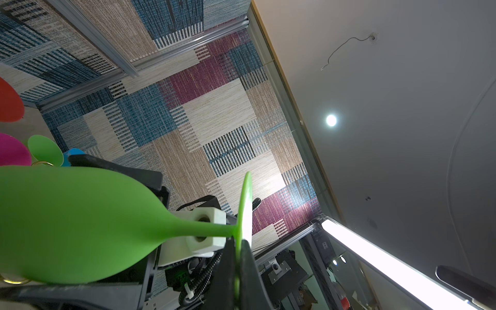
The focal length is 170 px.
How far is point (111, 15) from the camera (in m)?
0.508
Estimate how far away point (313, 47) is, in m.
1.902
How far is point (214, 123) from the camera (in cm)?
82.9
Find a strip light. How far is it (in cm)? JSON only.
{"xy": [440, 298], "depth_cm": 44.3}
